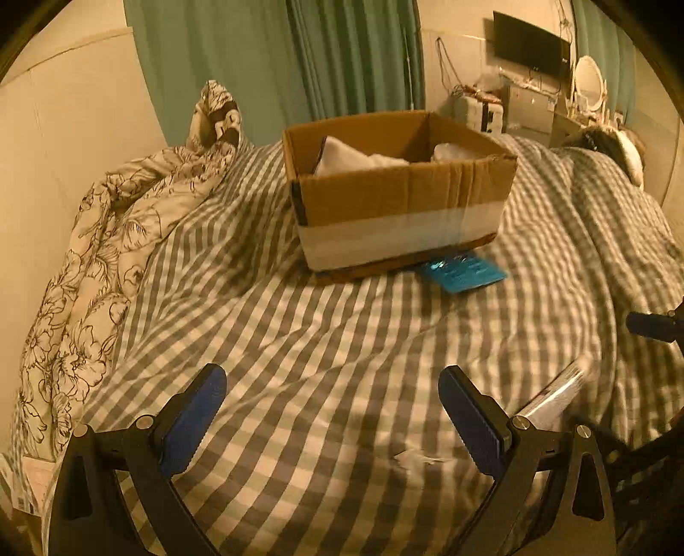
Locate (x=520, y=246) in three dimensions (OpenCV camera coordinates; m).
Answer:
(0.205, -0.050, 0.231)

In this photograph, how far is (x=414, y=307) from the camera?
0.23 m

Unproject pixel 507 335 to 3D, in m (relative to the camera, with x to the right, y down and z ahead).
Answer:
(0.138, 0.033, 0.173)

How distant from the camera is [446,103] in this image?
1.52 m

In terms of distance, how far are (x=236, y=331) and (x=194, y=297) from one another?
8.1 cm

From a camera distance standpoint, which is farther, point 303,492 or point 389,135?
point 389,135

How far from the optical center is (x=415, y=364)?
0.542 ft

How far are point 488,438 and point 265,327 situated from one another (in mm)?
190

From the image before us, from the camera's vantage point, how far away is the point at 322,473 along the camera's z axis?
11.0 cm

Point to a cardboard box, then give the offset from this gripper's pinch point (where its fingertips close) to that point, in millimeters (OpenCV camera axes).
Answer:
[398,193], offset (51, -112, 57)

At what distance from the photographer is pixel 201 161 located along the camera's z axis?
350 mm

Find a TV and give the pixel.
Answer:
(530, 43)

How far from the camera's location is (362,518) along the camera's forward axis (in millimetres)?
88

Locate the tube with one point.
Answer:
[556, 394]

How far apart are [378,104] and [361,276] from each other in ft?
6.90

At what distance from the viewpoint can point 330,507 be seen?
0.303 ft

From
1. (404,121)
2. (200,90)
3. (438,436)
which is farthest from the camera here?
(200,90)

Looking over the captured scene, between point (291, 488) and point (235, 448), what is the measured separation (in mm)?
37

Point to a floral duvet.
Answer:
[107,240]

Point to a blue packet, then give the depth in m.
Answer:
(464,270), 0.226 m

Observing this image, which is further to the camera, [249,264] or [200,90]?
[200,90]

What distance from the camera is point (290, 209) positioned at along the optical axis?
0.34m
